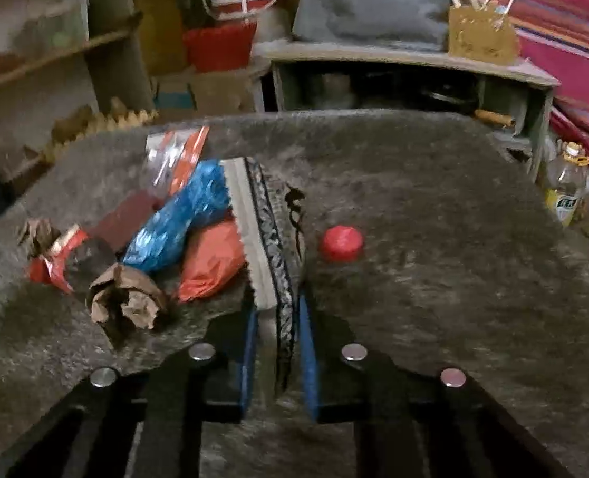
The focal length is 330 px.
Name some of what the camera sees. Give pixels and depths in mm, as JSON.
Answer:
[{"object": "red bottle cap", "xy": [343, 242], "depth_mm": 244}, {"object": "black-and-white printed packet", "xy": [269, 239], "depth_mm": 114}]

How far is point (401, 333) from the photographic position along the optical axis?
0.190 metres

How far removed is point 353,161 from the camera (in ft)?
1.182

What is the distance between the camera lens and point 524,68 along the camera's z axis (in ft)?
1.933

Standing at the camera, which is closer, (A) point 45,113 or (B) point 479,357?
(B) point 479,357

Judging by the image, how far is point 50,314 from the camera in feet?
0.709

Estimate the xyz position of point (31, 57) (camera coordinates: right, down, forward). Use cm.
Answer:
(-63.9, -42.4, 49.8)

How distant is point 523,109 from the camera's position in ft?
2.065

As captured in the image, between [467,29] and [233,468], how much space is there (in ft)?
2.834

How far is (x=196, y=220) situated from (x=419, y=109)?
2.438ft

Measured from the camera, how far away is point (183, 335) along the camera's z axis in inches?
7.99

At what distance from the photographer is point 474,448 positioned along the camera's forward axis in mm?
47

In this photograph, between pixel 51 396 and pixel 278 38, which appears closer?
pixel 51 396

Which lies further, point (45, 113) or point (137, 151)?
point (45, 113)

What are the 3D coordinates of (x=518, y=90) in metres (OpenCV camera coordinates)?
(0.582, -0.357, 0.618)

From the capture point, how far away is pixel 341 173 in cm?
34.3

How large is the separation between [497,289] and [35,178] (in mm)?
850

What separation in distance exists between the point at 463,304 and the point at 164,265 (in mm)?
219
